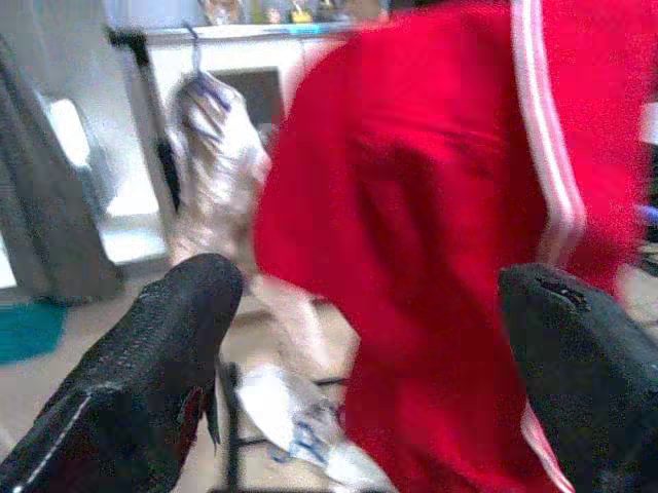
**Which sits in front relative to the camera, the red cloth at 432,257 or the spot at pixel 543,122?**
The closer one is the spot at pixel 543,122.

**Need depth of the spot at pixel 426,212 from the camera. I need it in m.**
Around 0.227 meters.

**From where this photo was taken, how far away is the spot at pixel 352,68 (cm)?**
Roughly 23.0 centimeters from the viewpoint.

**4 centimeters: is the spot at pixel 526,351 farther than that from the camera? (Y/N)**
Y.

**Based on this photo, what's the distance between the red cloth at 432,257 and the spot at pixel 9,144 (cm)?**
About 132.4 centimeters, straight-line.

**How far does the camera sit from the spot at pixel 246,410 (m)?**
Approximately 1.069 meters.

